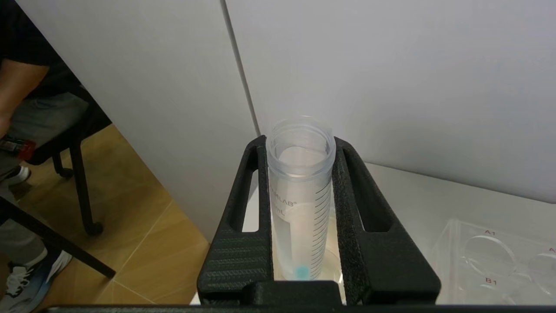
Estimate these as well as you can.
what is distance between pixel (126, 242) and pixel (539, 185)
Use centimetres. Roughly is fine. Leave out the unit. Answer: 136
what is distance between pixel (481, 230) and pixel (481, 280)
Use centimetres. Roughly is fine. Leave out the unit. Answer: 4
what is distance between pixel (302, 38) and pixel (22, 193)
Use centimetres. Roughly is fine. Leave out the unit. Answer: 198
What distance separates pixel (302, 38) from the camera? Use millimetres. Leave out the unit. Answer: 269
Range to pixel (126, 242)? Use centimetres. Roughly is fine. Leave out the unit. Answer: 122
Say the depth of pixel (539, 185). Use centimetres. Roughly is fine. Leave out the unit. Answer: 29
